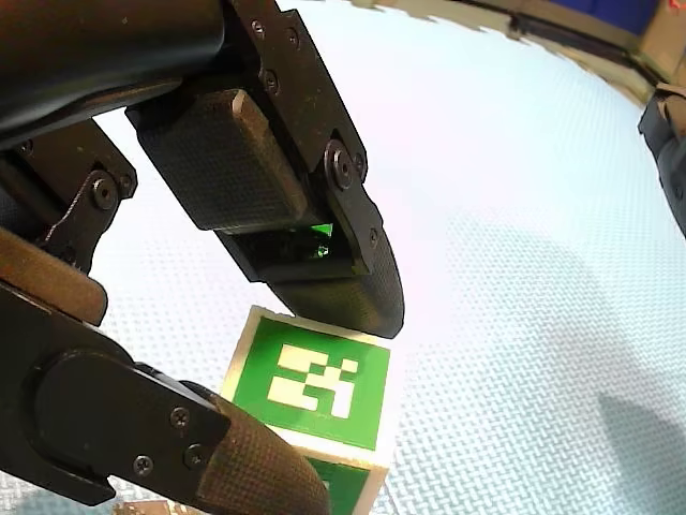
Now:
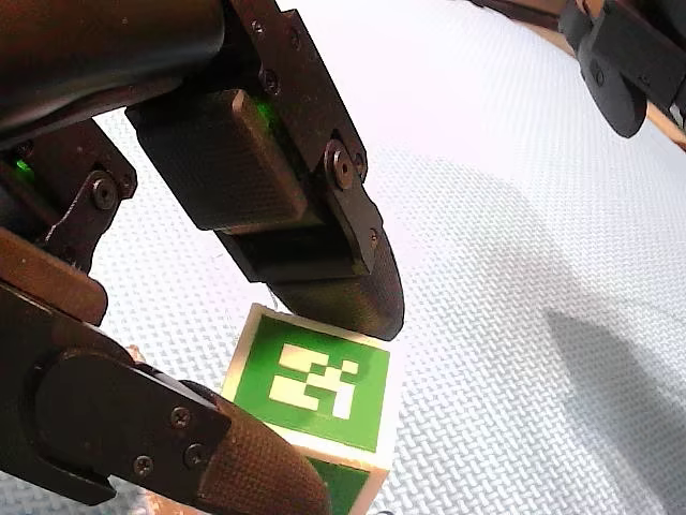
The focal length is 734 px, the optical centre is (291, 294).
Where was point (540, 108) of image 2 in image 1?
[611, 170]
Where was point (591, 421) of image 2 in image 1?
[634, 507]
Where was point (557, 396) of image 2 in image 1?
[606, 482]
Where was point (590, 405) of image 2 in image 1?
[635, 491]
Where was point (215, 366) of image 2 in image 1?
hidden
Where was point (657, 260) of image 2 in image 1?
out of view
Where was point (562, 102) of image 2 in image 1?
[631, 163]
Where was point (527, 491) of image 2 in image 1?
out of view
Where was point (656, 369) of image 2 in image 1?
out of view
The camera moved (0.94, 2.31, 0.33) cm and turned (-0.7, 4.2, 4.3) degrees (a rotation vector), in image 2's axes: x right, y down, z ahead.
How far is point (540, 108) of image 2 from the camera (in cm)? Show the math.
Match in image 1: (611, 170)
Lens distortion: too large to triangulate
Depth ≈ 49.1 cm
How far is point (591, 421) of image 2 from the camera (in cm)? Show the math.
Match in image 1: (634, 507)
Lens distortion: too large to triangulate
Depth ≈ 24.7 cm
